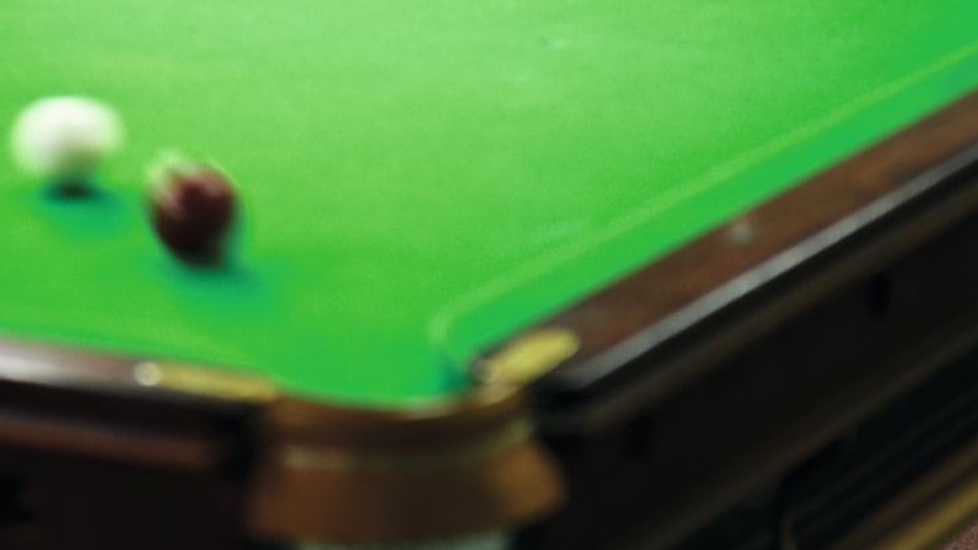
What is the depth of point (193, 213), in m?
1.323
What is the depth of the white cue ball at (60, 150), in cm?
145.3
